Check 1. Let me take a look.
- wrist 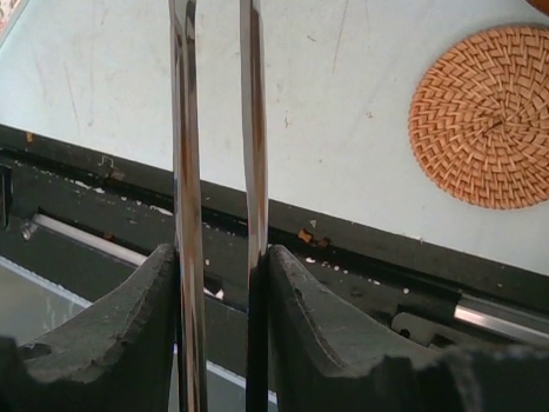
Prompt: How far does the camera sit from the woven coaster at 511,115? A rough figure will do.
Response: That's 29 cm.

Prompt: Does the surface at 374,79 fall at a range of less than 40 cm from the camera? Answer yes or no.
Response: yes

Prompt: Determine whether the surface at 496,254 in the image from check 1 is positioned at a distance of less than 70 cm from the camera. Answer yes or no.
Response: yes

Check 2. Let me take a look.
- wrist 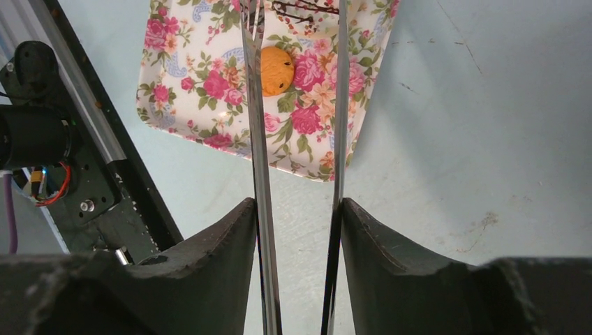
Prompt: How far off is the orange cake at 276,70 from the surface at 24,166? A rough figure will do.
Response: Roughly 27 cm in a straight line.

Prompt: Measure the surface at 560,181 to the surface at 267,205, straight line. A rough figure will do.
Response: About 22 cm.

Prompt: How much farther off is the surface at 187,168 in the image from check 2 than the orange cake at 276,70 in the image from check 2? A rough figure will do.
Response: Around 5 cm, I think.

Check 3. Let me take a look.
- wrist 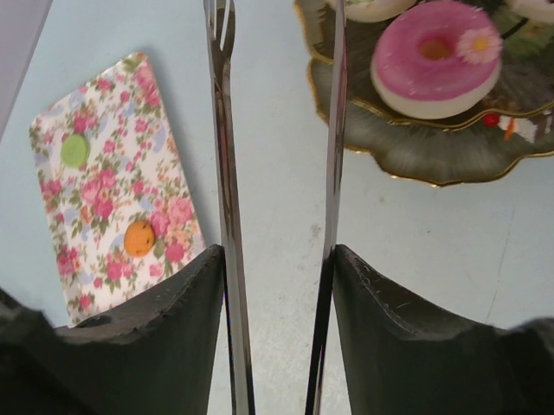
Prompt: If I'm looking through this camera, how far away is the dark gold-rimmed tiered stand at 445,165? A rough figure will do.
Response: 31 cm, roughly.

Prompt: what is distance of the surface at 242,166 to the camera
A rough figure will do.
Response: Depth: 41 cm.

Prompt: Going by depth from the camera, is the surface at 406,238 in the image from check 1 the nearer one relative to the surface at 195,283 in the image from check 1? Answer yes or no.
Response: no

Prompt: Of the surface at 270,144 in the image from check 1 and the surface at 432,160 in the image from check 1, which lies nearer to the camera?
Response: The surface at 432,160 in the image from check 1 is closer to the camera.

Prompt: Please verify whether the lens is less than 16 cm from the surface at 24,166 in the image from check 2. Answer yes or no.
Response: no

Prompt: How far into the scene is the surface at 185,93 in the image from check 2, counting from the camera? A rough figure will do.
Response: 29 cm or so.

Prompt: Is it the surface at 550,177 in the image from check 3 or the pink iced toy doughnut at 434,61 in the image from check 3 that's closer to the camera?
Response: The pink iced toy doughnut at 434,61 in the image from check 3 is in front.

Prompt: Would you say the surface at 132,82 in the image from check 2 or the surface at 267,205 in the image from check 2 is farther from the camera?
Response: The farther one is the surface at 132,82 in the image from check 2.

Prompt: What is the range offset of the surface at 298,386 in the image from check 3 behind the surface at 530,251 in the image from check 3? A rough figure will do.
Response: 6 cm, approximately.

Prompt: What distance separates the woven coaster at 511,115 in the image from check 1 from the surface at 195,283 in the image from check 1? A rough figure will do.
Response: About 23 cm apart.

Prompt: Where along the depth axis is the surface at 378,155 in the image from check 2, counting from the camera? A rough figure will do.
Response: Somewhere near 25 cm.

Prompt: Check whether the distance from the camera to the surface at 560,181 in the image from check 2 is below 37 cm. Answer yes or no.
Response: yes

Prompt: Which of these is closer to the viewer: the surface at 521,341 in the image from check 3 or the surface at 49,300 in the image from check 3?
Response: That's the surface at 521,341 in the image from check 3.

